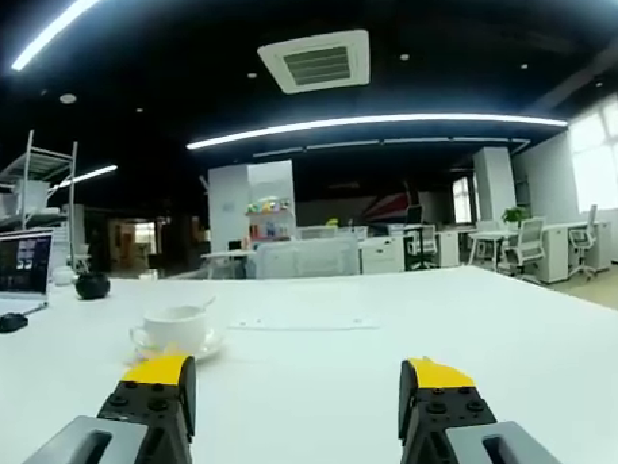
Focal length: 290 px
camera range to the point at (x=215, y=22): 1.730 m.
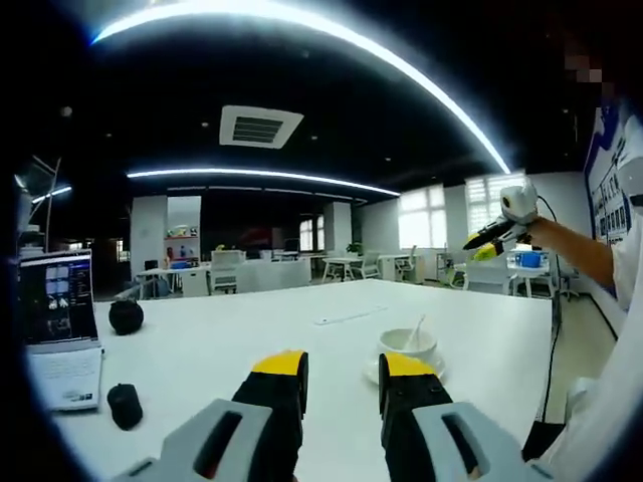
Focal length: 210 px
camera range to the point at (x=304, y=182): 4.815 m.
